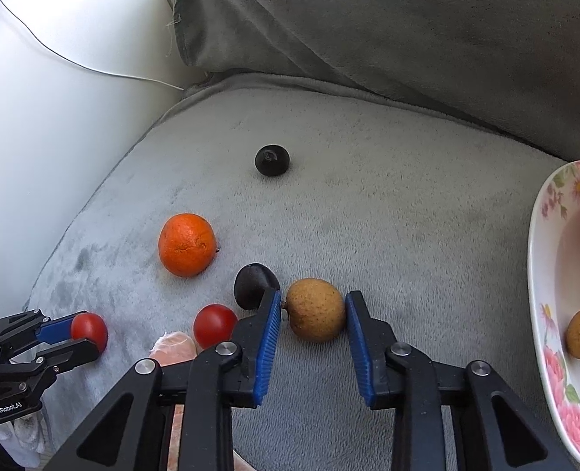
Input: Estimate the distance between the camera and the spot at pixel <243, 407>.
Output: approx. 2.7 inches
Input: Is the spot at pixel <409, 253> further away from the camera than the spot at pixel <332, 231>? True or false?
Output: false
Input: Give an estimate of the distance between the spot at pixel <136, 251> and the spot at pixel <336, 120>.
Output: approx. 7.8 inches
